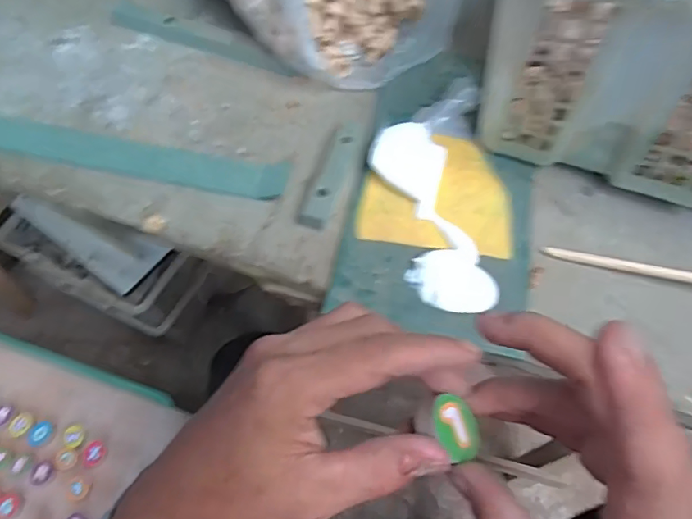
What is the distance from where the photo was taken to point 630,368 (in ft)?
0.46

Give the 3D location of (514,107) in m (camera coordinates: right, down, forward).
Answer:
(0.136, -0.123, 0.426)

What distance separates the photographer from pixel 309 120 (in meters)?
0.47

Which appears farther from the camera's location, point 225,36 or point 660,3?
point 225,36

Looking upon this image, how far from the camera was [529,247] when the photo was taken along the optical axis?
41.5 cm

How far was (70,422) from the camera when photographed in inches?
29.86

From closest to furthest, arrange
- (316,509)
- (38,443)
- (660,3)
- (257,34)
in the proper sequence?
(316,509)
(660,3)
(257,34)
(38,443)

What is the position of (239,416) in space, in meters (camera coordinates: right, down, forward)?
(-0.041, 0.060, 0.199)

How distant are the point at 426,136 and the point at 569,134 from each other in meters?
0.11

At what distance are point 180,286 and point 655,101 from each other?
857mm

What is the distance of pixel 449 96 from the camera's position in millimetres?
462

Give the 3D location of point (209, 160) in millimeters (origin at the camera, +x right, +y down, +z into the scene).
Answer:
(-117, -85, 438)

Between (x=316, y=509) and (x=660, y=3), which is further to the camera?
(x=660, y=3)

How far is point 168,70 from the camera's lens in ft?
1.61

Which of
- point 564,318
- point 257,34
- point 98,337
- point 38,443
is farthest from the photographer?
point 98,337

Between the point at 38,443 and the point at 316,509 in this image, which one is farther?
the point at 38,443

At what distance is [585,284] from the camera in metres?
0.40

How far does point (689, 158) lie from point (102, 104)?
1.592ft

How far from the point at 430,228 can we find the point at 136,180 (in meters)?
0.24

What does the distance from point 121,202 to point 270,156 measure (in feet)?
0.42

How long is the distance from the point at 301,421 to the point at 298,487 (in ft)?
0.09

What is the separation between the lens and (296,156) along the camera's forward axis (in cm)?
44.4

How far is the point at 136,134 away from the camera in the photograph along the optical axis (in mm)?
448
